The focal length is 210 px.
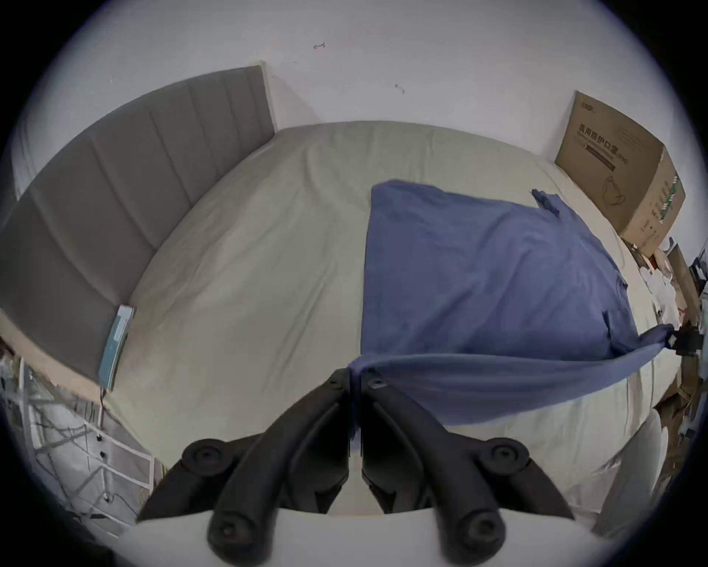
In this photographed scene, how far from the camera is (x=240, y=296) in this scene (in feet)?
0.83

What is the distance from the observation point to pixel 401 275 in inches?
10.12

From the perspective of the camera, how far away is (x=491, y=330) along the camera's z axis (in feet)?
0.68

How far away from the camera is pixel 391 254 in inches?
10.92

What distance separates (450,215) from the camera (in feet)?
1.04

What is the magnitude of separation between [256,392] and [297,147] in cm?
67.3

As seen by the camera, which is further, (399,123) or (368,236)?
(399,123)

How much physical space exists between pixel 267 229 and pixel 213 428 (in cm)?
30.0

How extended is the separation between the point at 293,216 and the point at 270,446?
347 millimetres

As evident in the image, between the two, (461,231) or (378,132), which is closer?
(461,231)

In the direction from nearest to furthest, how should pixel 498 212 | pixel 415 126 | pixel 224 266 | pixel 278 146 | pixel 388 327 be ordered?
pixel 388 327, pixel 224 266, pixel 498 212, pixel 278 146, pixel 415 126

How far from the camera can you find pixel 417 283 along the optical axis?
0.25 meters

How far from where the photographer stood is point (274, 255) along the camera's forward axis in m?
0.29

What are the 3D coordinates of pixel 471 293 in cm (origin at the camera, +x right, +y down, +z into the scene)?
(14.7, 1.2, 23.8)

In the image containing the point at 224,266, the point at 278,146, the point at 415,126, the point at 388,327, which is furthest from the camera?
the point at 415,126

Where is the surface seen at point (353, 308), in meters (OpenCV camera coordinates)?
(-0.001, 0.027, 0.236)

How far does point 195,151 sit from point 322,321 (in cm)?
57.9

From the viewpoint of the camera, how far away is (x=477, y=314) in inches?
8.67

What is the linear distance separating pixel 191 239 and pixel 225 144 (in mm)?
384

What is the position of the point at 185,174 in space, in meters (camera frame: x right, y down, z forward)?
(-0.434, -0.283, 0.373)

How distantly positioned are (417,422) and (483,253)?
0.29 metres

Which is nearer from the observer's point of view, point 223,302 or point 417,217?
point 223,302

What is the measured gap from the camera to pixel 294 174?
1.438ft
